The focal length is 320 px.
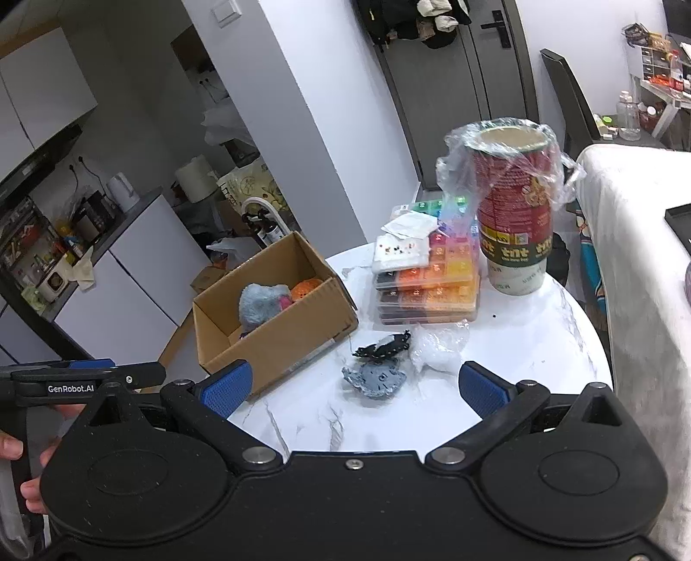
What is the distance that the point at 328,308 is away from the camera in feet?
1.27

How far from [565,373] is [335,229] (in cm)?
100.1

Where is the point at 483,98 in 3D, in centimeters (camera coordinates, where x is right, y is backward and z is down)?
(68.4, -140.4, -99.4)

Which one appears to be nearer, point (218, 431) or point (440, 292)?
point (218, 431)

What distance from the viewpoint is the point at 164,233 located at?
1609 millimetres

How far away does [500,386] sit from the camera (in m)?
0.10

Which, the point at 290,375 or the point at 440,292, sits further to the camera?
the point at 290,375

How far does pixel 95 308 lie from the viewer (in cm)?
121.6

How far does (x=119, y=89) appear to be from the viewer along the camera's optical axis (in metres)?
1.51

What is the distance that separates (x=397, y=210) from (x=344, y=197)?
23.08 inches

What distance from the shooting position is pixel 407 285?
0.39m

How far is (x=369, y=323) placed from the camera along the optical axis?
1.455 feet

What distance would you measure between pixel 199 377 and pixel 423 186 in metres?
1.73

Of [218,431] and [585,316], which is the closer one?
[218,431]

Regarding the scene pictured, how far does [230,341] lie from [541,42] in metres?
1.79

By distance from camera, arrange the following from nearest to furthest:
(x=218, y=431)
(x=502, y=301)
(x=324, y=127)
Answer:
(x=218, y=431)
(x=502, y=301)
(x=324, y=127)

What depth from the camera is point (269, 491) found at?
46mm

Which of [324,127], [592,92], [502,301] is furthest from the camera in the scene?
[592,92]

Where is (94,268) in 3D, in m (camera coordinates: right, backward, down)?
(-1.298, -1.217, -0.084)

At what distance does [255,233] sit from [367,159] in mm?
537

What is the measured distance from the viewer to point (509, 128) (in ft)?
0.97

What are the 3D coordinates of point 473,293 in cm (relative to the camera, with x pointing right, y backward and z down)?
(13.9, -36.0, 1.0)
